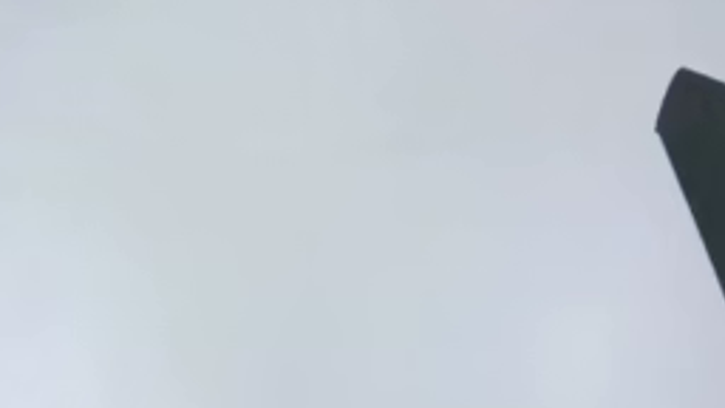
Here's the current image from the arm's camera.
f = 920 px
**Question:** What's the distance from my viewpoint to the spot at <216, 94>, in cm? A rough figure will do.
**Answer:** 39 cm.

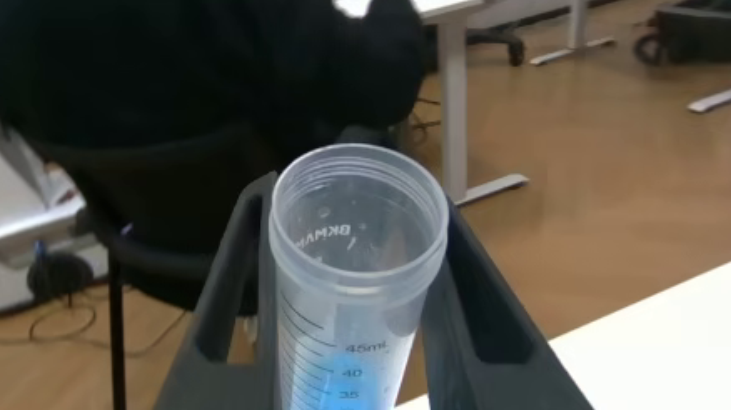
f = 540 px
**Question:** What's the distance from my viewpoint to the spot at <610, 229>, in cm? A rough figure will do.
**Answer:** 172 cm.

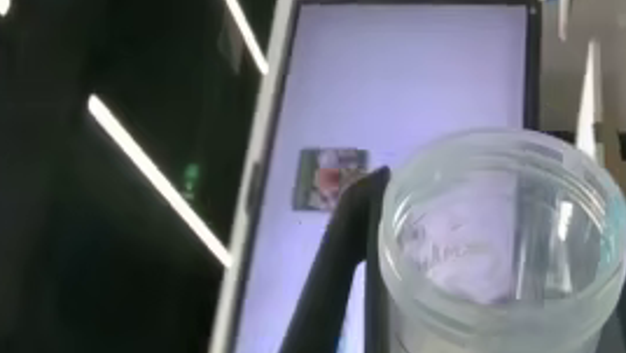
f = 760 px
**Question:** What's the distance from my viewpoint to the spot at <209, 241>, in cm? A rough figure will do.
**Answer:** 581 cm.

